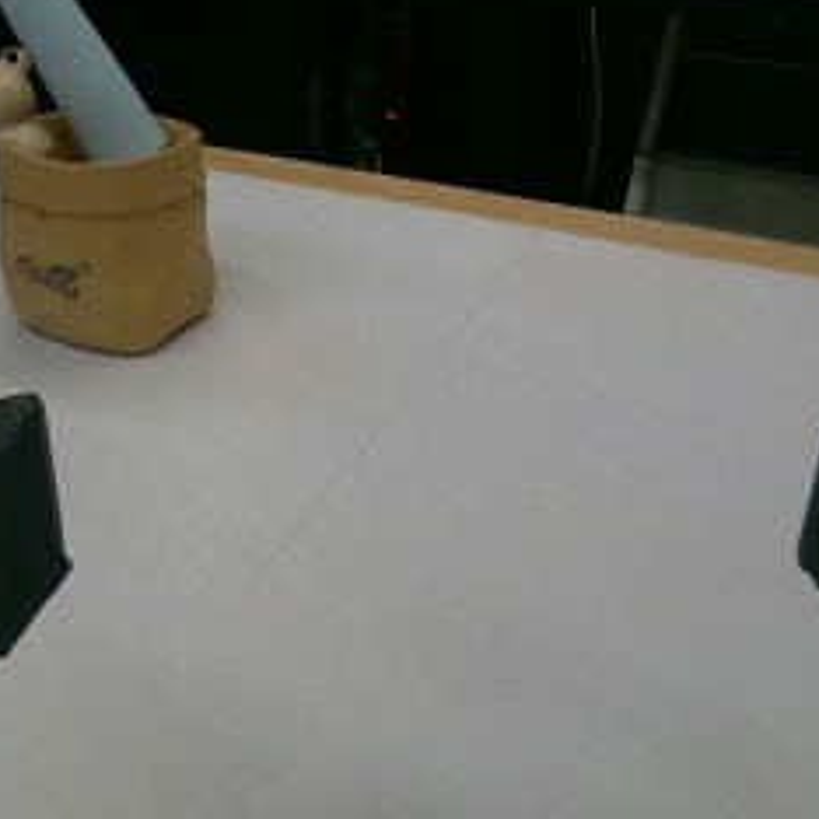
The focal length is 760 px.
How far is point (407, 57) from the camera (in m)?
1.843
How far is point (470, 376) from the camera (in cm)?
28.9
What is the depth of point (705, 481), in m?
0.237
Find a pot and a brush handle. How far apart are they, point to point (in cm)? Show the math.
Pot: pixel (103, 243), depth ≈ 27.1 cm
Brush handle: pixel (68, 57), depth ≈ 26.7 cm
Difference in the image plane ≈ 6.6 cm
Depth difference = 27.1 - 26.7 = 0.4 cm
Total distance = sqrt(difference in the image plane^2 + depth difference^2) = sqrt(6.6^2 + 0.4^2) = 6.6 cm
